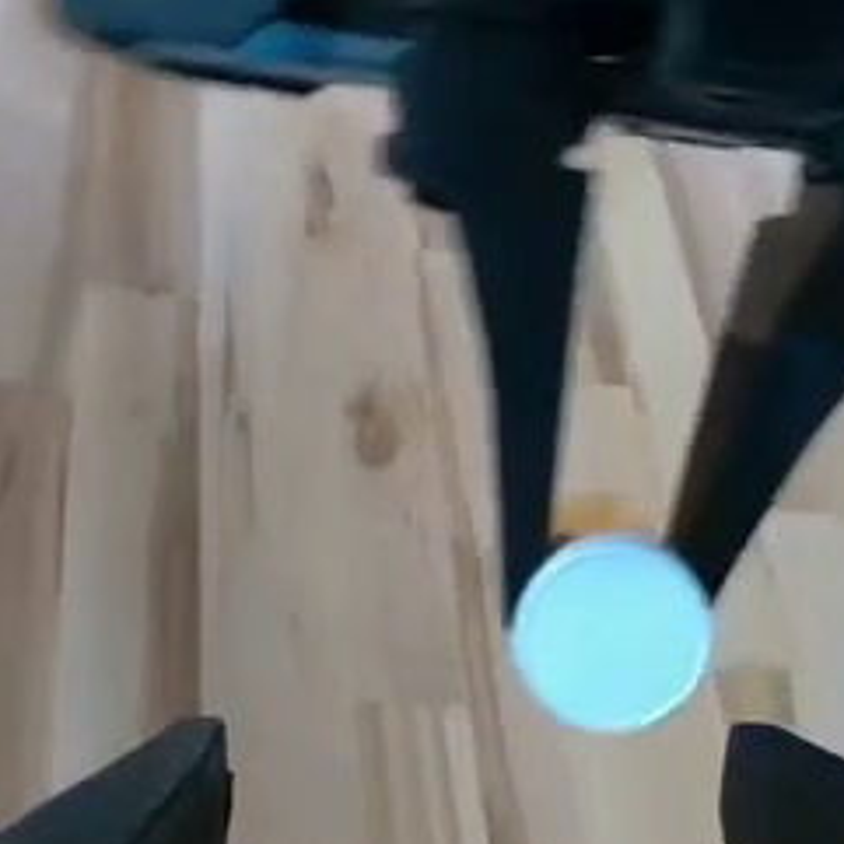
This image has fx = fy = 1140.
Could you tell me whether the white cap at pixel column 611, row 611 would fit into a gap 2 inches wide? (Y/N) Y
